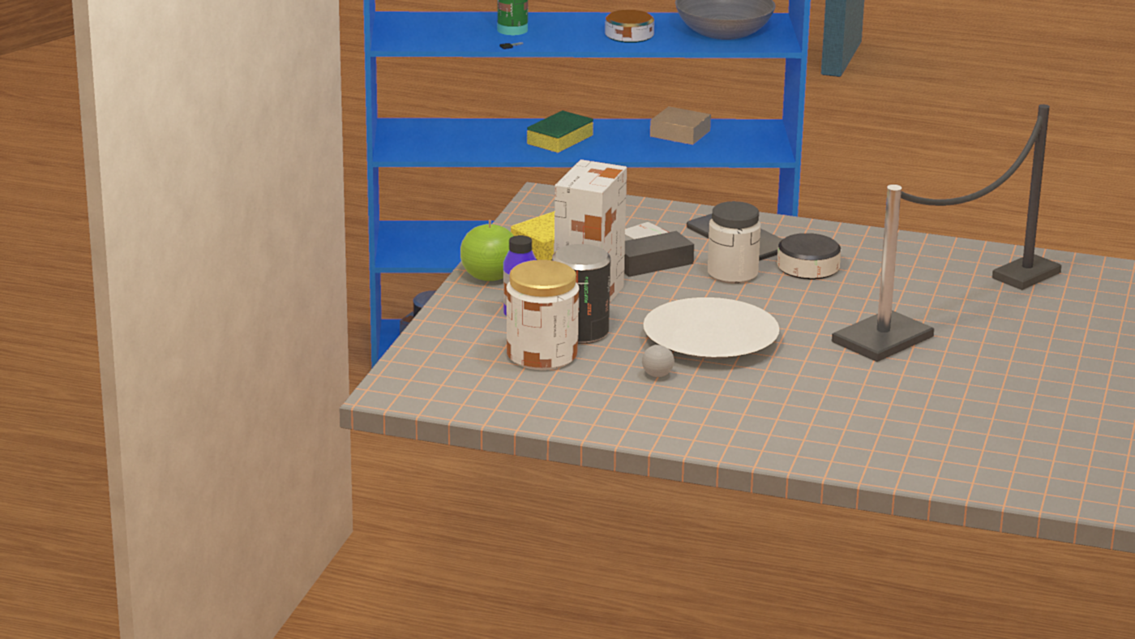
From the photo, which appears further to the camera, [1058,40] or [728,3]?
[1058,40]

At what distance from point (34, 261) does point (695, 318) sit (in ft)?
6.94

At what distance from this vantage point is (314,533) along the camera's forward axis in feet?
12.55

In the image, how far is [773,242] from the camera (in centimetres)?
342.7

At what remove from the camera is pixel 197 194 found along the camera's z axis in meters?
3.22

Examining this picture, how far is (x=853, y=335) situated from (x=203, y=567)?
959mm

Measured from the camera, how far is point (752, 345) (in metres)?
3.14

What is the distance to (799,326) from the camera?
3208mm

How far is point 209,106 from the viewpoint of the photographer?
10.555 ft

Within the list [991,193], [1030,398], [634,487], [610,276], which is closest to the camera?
[1030,398]

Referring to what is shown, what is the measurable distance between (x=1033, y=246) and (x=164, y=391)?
46.09 inches

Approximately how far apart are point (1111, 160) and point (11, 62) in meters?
2.60

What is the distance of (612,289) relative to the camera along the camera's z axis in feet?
10.70

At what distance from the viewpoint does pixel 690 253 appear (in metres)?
3.37

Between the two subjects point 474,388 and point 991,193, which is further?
point 991,193

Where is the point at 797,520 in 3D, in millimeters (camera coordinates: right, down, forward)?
(376, 328, 4053)

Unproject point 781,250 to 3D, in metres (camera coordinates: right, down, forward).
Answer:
(0.289, -0.093, 3.346)
